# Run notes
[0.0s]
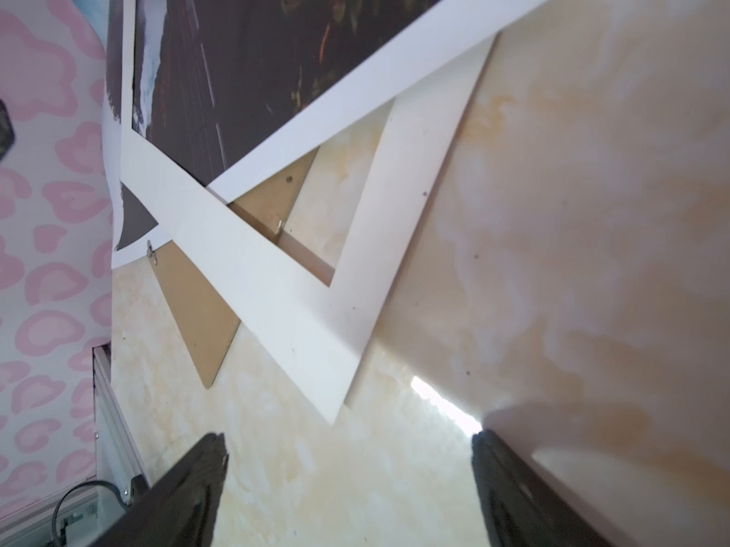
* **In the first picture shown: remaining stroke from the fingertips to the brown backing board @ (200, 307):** 124 millimeters
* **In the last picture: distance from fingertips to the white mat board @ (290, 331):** 71 millimeters
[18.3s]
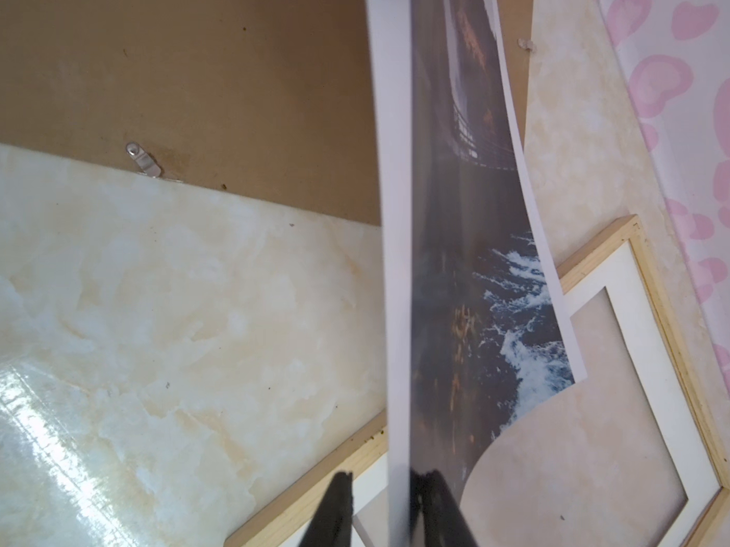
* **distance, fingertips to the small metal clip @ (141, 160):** 213 millimeters
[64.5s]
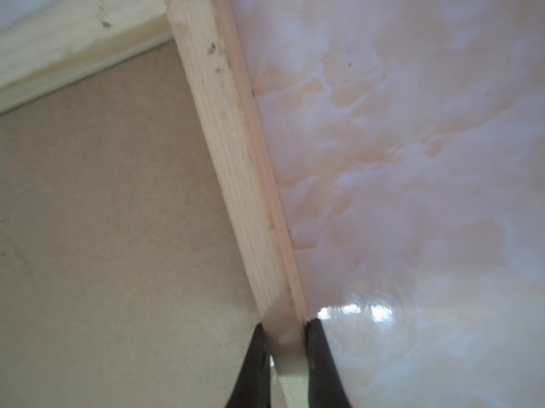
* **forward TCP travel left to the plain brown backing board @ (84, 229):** 29 millimeters
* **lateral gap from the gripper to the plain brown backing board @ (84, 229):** Left: 92 millimeters
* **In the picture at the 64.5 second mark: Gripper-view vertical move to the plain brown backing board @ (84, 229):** Up
